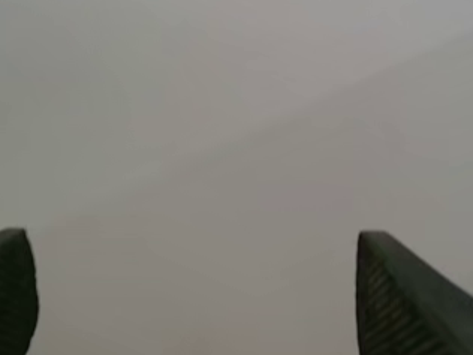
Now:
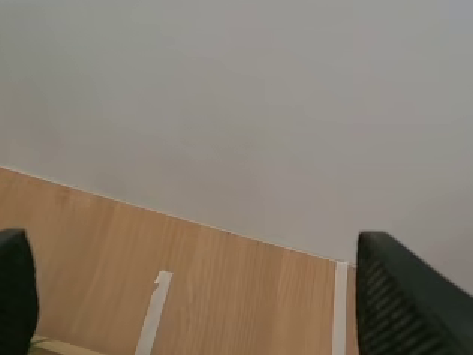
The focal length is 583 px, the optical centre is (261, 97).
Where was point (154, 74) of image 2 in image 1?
[59, 331]
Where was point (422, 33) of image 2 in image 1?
[290, 251]
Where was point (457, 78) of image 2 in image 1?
[330, 284]
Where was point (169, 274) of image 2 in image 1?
out of view
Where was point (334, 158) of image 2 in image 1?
out of view
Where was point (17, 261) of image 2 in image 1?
on the gripper
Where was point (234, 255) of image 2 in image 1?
out of view
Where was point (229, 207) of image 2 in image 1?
out of view
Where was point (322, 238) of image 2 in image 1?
out of view
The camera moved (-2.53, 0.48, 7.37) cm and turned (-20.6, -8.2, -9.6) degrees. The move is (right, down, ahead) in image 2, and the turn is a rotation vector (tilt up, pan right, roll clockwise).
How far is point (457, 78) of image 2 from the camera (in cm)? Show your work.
Match in image 1: (330, 284)
Lens distortion: small
With the camera's turn undone = (330, 284) rotated by (20.6, 8.2, 9.6) degrees = (397, 86)
Parallax in x = 397 − 457 = -60 px
Pixels from centre = 397 − 261 = 136 px
Depth = (focal length × move right − pixels from centre × move ahead) / parallax = (583 × (-2.53) − 136 × 7.37) / (-60) = (-1474.99 − 1002.32) / (-60) = -2477.31 / (-60) = 41.3 cm
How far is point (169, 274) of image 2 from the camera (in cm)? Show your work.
Match in image 1: out of view, so can't triangulate
Depth by eye ≈ 51.3 cm
